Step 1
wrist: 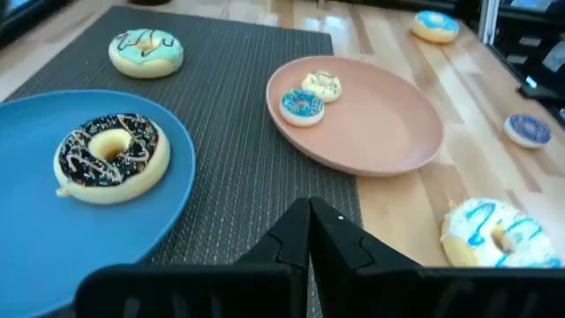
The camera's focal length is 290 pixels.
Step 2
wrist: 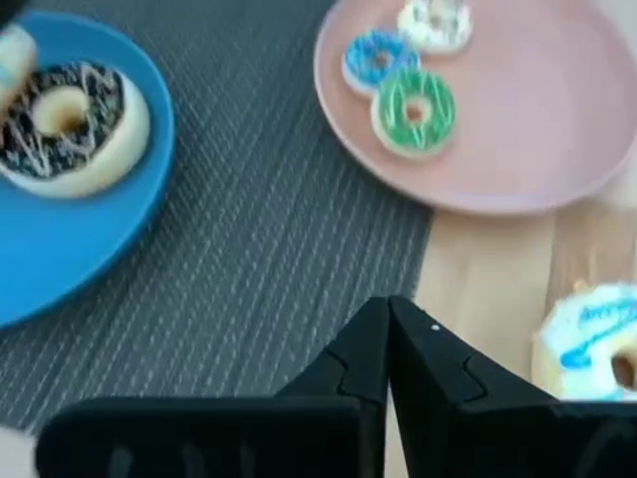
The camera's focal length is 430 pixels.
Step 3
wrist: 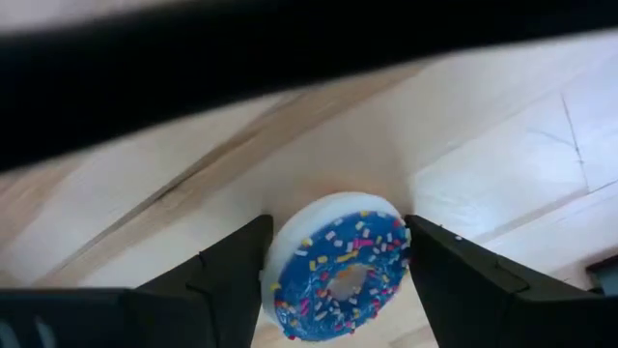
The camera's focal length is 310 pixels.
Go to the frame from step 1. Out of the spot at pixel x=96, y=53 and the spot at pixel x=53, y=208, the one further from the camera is the spot at pixel x=96, y=53.
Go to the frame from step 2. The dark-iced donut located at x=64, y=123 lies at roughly 22.7 cm from the camera.
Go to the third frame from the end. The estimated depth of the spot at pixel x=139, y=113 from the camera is 24.9 cm.
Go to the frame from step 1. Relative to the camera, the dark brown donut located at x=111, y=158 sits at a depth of 20.1 cm.
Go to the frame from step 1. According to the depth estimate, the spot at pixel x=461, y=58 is 46.1 cm from the camera.
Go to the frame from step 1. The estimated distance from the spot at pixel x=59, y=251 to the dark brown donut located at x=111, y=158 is 6.6 cm.
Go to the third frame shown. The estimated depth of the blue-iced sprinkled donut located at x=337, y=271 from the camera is 8.7 cm.
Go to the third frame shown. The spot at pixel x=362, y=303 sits 9.6 cm from the camera.
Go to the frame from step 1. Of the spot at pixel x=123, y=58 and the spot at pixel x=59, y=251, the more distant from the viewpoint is the spot at pixel x=123, y=58.
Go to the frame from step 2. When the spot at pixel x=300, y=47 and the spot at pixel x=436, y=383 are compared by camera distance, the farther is the spot at pixel x=300, y=47.
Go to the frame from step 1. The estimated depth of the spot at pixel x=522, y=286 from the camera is 3.5 cm.
